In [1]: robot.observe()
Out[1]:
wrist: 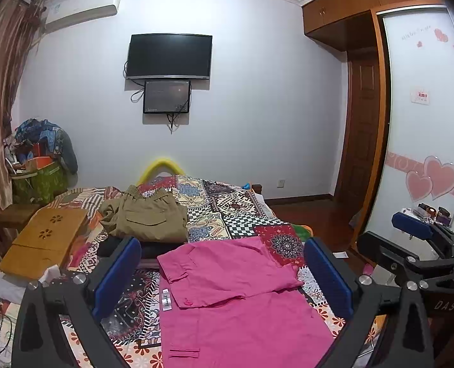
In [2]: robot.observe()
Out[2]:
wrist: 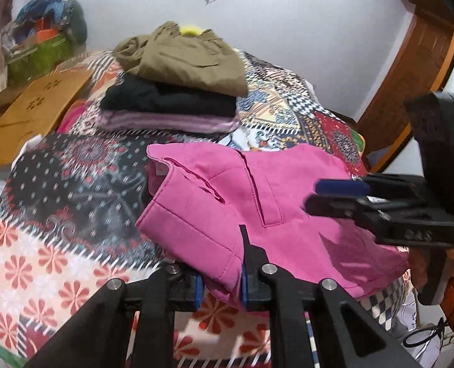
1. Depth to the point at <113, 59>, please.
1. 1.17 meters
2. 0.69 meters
2. 0.69 meters
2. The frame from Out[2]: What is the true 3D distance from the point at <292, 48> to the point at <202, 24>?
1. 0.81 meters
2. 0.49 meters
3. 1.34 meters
1. 0.81 meters
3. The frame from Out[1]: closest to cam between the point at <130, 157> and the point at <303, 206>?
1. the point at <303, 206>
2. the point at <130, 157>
2. the point at <130, 157>
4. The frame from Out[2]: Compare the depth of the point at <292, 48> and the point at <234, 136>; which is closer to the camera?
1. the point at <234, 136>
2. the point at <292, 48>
1. the point at <234, 136>
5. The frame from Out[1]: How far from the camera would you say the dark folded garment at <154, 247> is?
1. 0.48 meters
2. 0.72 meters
1. 0.48 meters
